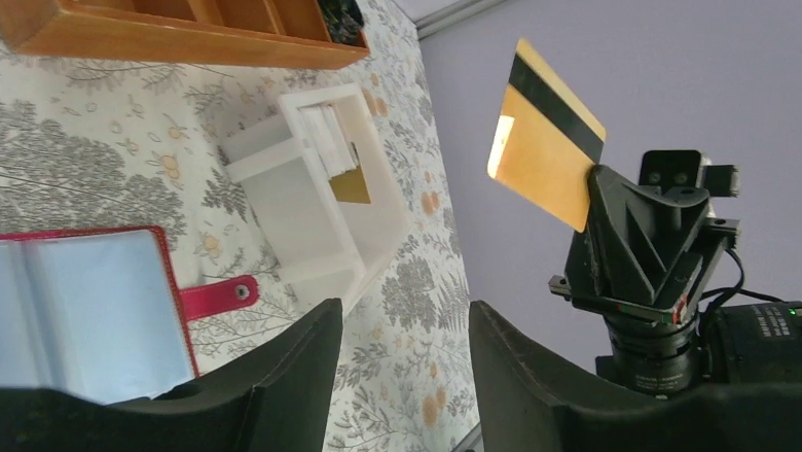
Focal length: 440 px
**Would you say the tan-gold credit card located at <550, 134> is less than 5 cm from the gripper's fingertips?
A: No
B: Yes**
A

